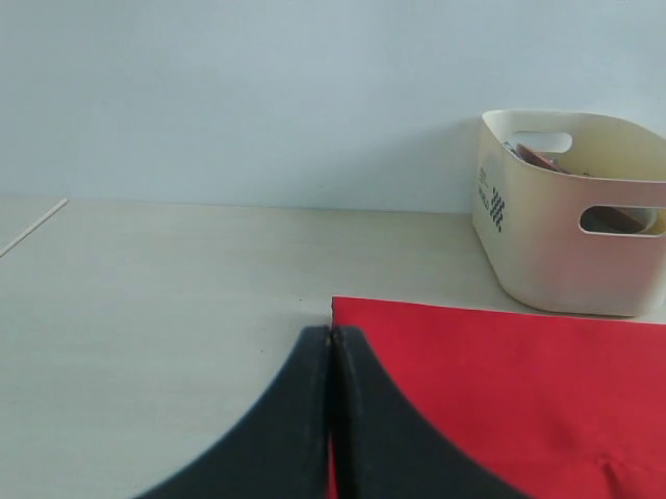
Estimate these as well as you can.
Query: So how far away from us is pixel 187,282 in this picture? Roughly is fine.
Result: 53 centimetres, roughly.
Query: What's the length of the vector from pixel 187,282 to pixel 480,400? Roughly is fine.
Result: It comes to 30 centimetres.
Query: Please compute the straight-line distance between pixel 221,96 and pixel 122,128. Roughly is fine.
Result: I'd say 13 centimetres.
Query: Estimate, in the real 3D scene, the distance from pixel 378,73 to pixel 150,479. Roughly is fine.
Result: My estimate is 47 centimetres.
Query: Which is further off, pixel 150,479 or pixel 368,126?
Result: Probably pixel 368,126.
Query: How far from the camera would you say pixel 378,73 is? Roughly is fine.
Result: Maybe 61 centimetres.
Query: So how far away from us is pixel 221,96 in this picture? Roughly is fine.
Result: About 62 centimetres.
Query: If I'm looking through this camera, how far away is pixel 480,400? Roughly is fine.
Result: About 37 centimetres from the camera.
